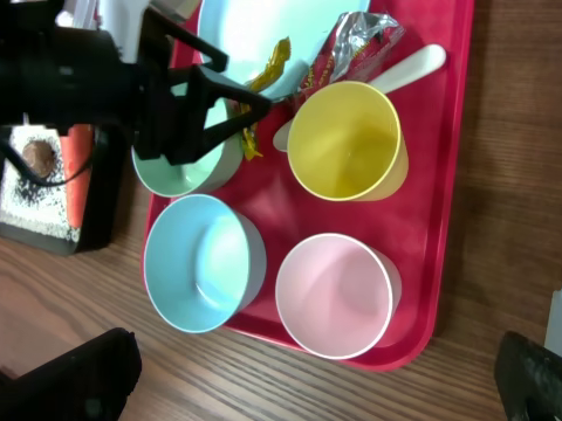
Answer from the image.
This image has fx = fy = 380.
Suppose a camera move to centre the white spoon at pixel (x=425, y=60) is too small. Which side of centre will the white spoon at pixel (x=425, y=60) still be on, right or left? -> right
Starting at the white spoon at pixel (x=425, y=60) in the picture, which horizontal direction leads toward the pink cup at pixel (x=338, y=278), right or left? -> left
